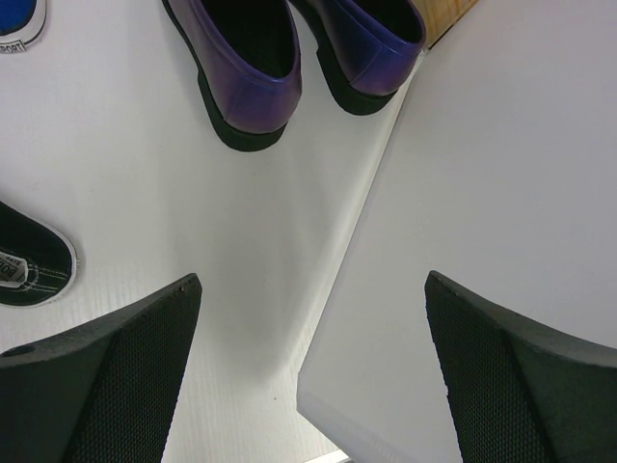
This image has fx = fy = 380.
[INFO] camera depth of the spot at pixel 138,240: 32.8 cm
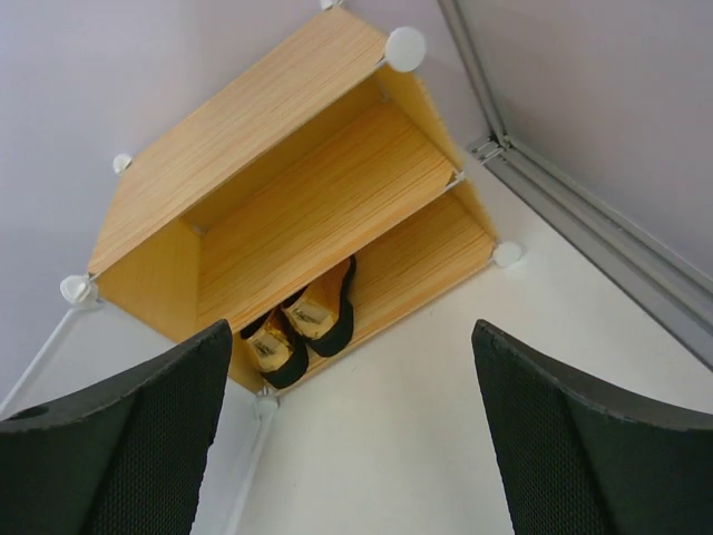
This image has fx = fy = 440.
[INFO] camera depth of the spot at pixel 125,91: 62.8 cm
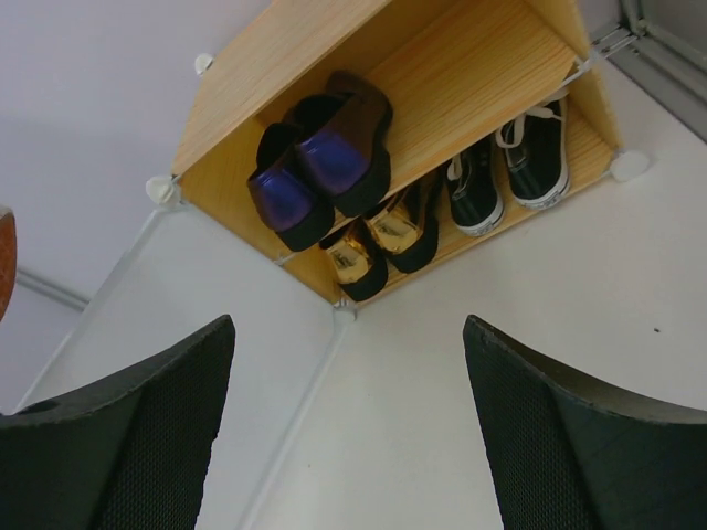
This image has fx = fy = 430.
[INFO] camera depth of the spot at pixel 102,186: 79.0 cm
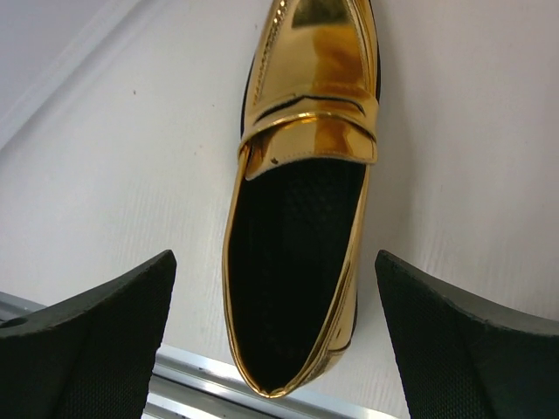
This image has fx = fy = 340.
[INFO] camera depth of the spot at pixel 87,50: 31.1 cm
